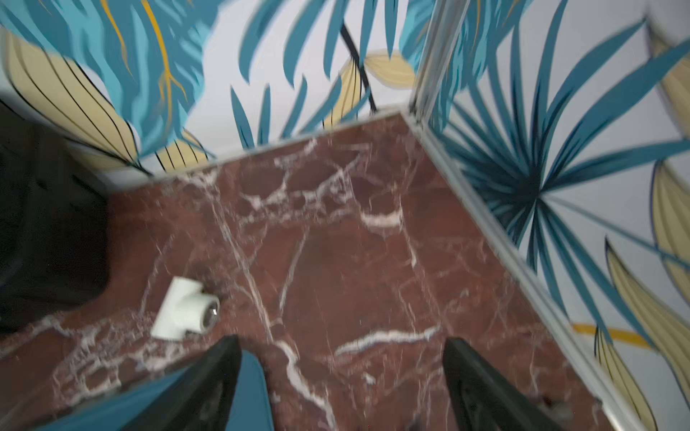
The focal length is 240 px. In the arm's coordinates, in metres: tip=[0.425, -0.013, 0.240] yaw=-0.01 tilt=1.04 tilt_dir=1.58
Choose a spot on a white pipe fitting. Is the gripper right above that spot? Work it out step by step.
White pipe fitting: at (185, 312)
Spot straight below the gripper: (345, 370)
Gap right in the image ≈ -0.181 m
Gap up in the image ≈ 0.050 m
Image right, in the arm's axes = (cos(yaw), sin(yaw)) = (cos(-0.01), sin(-0.01)) = (1.000, -0.010)
Image up, in the arm's axes = (-sin(yaw), cos(yaw)) = (0.010, 1.000)
Move = gap right × image right + gap up × image up = -0.181 × (1.000, -0.010) + 0.050 × (0.010, 1.000) = (-0.180, 0.052) m
Target = tip + move = (0.425, -0.013) + (-0.180, 0.052) = (0.245, 0.039) m
Distance to move = √((-0.180)² + 0.052²) = 0.187 m
Lined up (within 0.02 m)? 0.187 ≥ 0.02, so no
